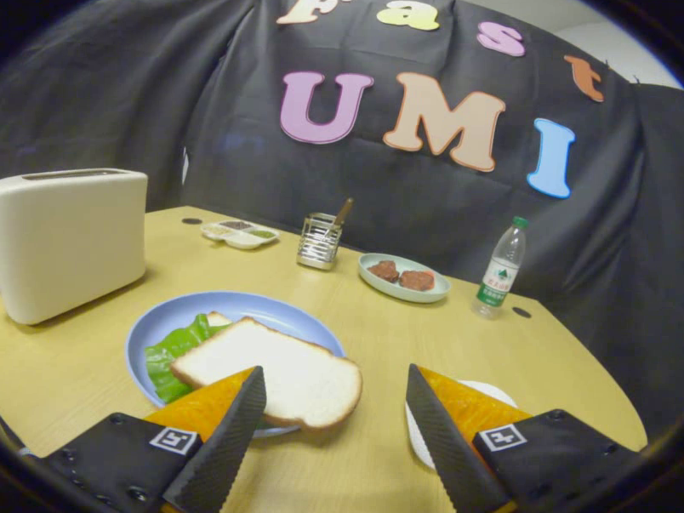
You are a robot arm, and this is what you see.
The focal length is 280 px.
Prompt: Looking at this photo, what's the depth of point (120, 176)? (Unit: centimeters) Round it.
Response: 24

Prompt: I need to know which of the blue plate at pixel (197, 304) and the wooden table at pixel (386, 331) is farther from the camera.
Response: wooden table

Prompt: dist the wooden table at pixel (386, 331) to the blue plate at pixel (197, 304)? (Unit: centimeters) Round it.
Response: 28

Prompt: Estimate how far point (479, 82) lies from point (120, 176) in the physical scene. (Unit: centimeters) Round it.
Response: 104

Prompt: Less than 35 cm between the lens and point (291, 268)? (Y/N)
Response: N

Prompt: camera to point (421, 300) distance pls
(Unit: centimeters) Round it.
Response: 53

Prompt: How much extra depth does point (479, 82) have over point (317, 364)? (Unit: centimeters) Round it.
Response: 48

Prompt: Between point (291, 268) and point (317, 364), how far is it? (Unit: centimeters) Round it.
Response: 37

